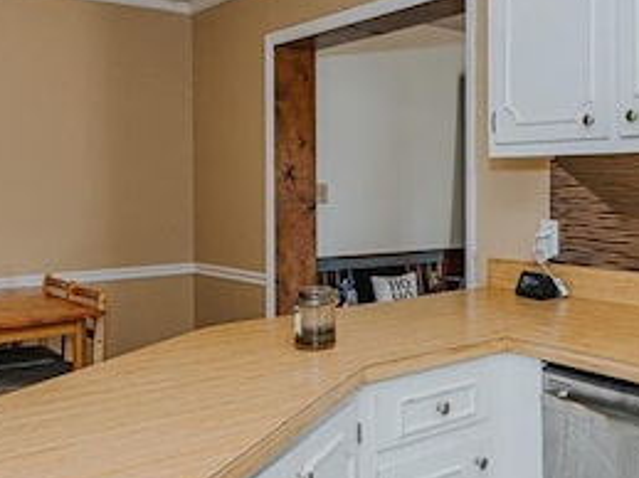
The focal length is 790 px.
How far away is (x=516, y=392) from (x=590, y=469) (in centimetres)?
26

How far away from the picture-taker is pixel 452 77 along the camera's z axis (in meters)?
5.13

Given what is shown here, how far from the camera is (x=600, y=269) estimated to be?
2.35 m

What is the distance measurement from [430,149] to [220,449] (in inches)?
157

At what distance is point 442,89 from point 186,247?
1.90 metres

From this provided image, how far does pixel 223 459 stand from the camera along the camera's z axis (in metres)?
1.24

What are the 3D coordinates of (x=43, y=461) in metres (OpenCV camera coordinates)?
(-0.39, 0.32, 1.28)

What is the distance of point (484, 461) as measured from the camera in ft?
6.31

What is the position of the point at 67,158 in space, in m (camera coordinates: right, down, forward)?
(-1.38, -0.46, 4.76)

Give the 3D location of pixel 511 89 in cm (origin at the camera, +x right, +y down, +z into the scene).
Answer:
(58, -45, 229)

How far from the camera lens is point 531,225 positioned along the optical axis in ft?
8.66

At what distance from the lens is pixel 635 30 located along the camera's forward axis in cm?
191

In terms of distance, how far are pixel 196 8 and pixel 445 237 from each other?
83.0 inches

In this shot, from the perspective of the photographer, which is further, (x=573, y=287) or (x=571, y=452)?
(x=573, y=287)

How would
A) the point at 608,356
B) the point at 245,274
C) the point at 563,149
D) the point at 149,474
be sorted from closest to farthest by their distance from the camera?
the point at 149,474, the point at 608,356, the point at 563,149, the point at 245,274

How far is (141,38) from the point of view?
16.2 feet

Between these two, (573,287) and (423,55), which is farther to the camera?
(423,55)

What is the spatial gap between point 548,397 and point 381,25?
2228 mm

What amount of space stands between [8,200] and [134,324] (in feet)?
3.23

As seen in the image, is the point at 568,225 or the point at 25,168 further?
the point at 25,168

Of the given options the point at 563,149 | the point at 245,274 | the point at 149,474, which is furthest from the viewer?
the point at 245,274

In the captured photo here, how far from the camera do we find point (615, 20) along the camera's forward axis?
196cm

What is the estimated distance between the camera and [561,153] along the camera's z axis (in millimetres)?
2179
